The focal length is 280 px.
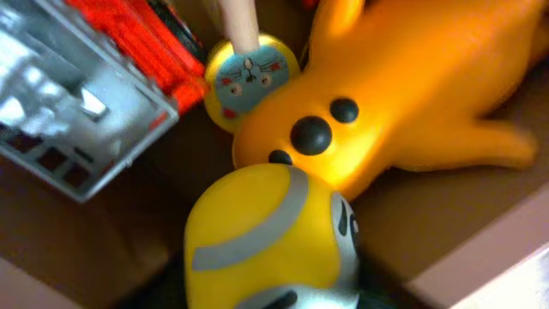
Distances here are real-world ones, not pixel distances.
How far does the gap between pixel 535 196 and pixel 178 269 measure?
0.10m

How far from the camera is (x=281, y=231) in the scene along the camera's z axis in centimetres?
6.8

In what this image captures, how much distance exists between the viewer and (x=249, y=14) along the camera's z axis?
11.5 centimetres

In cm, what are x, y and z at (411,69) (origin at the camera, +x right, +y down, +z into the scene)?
(5.0, -3.1, 10.1)

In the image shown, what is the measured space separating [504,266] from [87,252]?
125 mm

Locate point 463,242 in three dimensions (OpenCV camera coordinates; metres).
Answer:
(0.057, 0.026, 0.083)

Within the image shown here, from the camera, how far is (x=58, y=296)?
0.07m

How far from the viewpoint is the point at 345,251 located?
0.07 m

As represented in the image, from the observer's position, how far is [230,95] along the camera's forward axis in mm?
138

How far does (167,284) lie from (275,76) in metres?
0.10

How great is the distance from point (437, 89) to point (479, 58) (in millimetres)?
18

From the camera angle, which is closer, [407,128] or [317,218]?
[317,218]

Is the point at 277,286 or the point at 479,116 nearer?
the point at 277,286

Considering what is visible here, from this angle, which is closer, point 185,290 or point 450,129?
point 185,290

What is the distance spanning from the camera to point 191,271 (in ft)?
0.24

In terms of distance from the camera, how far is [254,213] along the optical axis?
0.07m

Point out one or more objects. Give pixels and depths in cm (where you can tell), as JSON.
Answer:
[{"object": "tan floor", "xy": [112, 236]}, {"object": "grey band", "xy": [267, 232]}, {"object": "pale wall", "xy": [489, 266], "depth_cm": 8.2}, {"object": "orange animal toy", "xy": [403, 95], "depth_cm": 10.2}]

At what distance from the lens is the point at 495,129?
0.324ft
